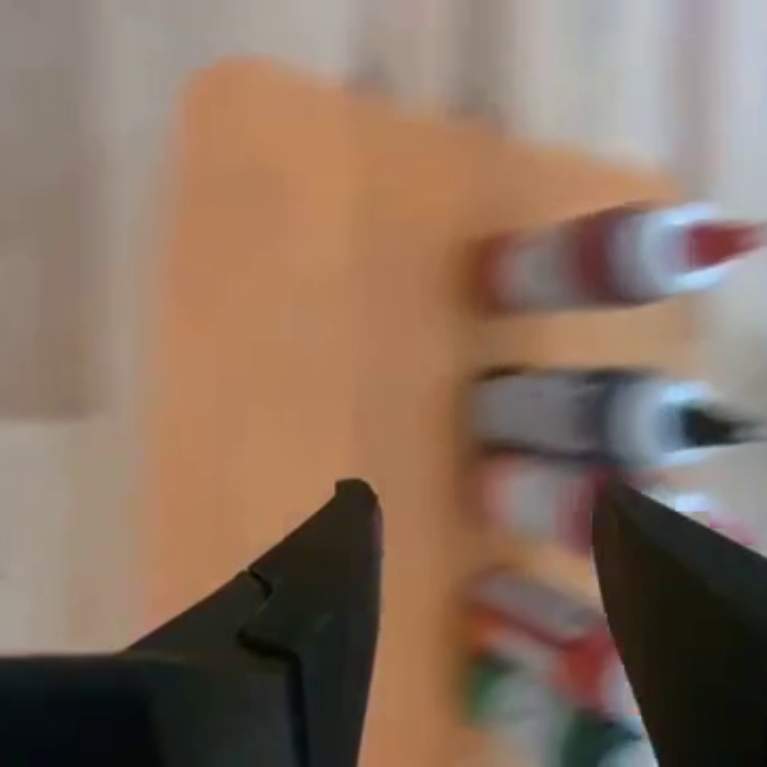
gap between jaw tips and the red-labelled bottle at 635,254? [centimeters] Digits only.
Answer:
13.3
